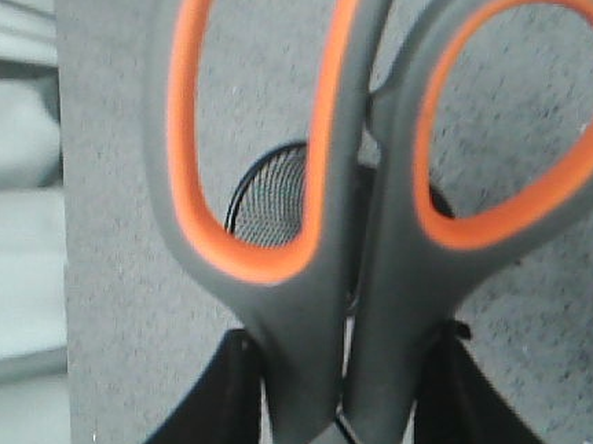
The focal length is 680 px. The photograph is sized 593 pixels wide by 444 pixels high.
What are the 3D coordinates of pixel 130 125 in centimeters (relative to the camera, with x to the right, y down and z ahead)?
(-12.9, -7.5, 53.6)

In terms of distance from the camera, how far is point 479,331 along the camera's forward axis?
0.36 metres

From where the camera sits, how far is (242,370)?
98 millimetres

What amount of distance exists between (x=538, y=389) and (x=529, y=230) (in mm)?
259

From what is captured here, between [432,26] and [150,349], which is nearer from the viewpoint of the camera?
[432,26]

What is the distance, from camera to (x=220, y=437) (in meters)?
0.08

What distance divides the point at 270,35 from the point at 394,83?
1.238ft

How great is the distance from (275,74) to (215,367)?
377 mm

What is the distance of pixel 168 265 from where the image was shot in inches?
19.65

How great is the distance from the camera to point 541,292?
341 millimetres

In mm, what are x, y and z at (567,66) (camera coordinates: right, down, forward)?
(140, -81, 341)

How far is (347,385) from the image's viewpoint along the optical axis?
0.378 feet

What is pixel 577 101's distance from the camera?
337 millimetres

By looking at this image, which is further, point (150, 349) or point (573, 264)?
point (150, 349)

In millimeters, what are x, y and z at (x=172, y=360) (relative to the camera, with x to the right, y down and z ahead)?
(-86, 97, 489)

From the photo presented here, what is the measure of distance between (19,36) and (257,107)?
25.8cm

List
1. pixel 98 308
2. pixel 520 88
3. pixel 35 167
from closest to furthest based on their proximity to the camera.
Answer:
pixel 520 88
pixel 98 308
pixel 35 167

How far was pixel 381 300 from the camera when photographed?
0.11 metres

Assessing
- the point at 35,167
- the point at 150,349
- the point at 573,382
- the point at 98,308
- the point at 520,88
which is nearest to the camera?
the point at 573,382

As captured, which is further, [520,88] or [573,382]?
[520,88]

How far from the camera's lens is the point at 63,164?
1.896ft

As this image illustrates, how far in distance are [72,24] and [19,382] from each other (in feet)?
0.97

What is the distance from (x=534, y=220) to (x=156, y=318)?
0.42 metres
